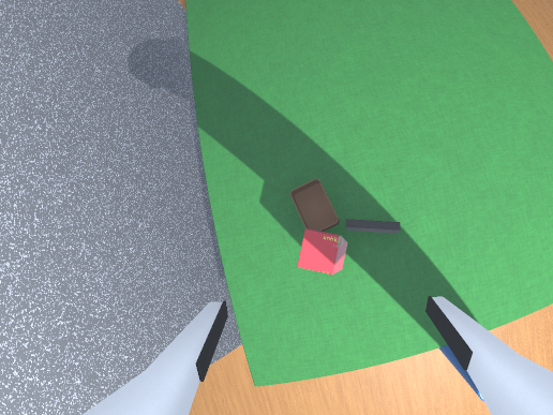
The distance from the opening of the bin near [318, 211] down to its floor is 0.028 m.
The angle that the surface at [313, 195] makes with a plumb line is 90 degrees.
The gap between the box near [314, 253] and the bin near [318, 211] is 0.011 m.
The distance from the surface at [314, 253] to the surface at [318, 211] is 0.216 m.
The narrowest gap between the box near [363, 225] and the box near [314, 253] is 0.023 m.
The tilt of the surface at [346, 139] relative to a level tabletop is 0 degrees.
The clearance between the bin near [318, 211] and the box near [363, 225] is 0.017 m.
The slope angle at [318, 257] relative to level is 0 degrees.
